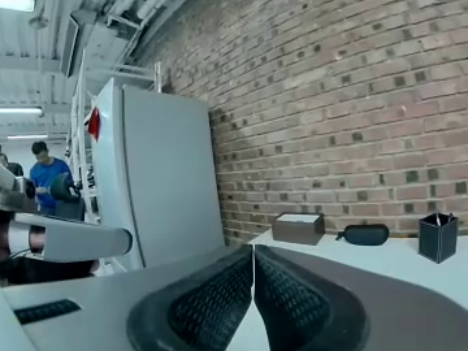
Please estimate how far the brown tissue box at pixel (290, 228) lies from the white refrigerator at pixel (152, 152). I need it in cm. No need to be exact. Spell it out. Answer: sixty-eight centimetres
